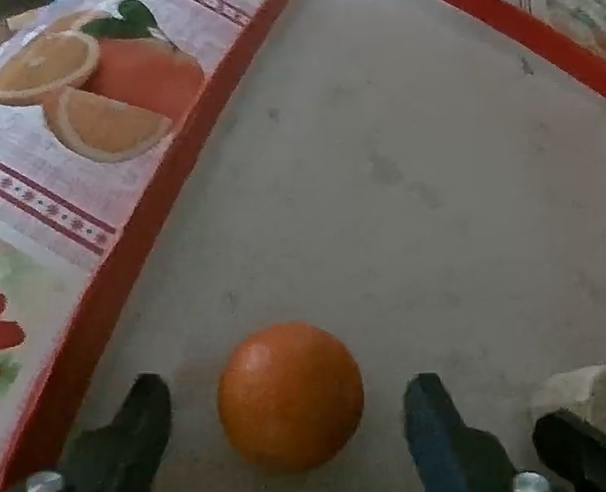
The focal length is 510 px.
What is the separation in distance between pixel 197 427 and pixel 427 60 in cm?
19.1

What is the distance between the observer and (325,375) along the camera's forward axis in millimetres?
107

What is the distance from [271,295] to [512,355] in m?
0.084

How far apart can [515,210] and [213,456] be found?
5.78 inches

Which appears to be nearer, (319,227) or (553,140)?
(319,227)

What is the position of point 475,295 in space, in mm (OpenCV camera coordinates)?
(59, 17, 167)

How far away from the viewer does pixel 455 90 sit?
22.1cm

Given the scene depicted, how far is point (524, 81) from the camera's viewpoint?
0.243 metres

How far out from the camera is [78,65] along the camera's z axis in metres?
0.167

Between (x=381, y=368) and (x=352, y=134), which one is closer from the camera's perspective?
(x=381, y=368)

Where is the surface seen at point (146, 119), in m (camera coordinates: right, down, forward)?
(-0.054, -0.044, 0.166)

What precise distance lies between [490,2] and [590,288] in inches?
5.97

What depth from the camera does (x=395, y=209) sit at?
0.176 meters

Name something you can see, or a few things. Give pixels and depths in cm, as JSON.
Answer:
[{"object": "orange", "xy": [291, 394], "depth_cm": 10.3}]

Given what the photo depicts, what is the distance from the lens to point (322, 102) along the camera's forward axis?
194mm

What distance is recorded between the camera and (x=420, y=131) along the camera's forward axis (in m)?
0.200

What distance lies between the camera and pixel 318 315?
0.489 feet

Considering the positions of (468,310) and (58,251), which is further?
(468,310)
